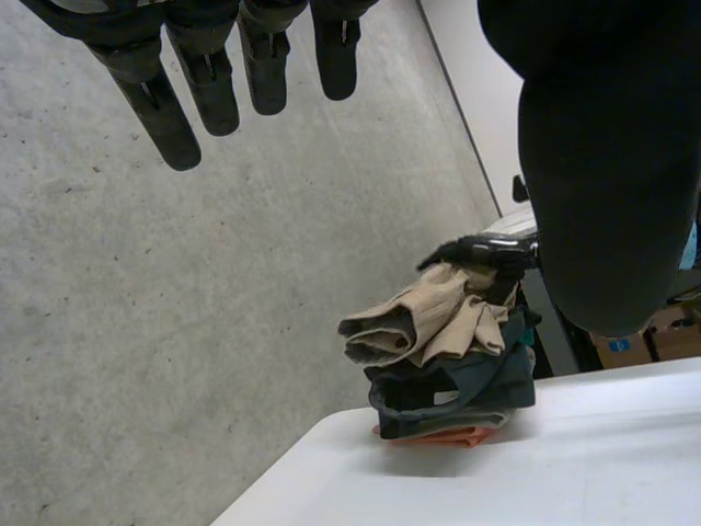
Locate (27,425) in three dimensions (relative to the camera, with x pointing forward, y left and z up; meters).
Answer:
(0.525, 0.399, -0.196)

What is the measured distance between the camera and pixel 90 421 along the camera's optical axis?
1.903 ft

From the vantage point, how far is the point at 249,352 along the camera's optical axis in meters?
0.832

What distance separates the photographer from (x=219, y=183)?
2.940 feet

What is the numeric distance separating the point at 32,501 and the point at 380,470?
43.7cm

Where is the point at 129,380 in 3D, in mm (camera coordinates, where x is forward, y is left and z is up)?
(637, 331, -170)

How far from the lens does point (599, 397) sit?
57.7 centimetres

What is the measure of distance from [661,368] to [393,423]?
378 mm

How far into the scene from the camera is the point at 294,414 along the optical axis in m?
0.874

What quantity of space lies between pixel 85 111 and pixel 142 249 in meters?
0.245

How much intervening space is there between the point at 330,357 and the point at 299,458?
0.282 metres

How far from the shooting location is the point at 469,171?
2.420 m

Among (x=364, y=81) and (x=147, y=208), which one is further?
(x=364, y=81)

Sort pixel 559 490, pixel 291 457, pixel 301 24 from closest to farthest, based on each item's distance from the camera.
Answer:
pixel 559 490 → pixel 291 457 → pixel 301 24

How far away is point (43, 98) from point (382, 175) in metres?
1.045

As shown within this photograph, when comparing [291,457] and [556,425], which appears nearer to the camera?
[556,425]

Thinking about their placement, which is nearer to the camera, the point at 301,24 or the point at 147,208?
the point at 147,208

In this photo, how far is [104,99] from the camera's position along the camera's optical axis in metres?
0.737

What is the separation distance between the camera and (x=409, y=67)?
205.9 cm

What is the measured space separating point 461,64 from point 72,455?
2.517m

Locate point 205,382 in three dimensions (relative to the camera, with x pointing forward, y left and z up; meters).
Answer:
(0.737, 0.251, -0.200)

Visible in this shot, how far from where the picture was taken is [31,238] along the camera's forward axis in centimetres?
58.7

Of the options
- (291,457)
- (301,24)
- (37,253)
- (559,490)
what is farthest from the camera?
(301,24)
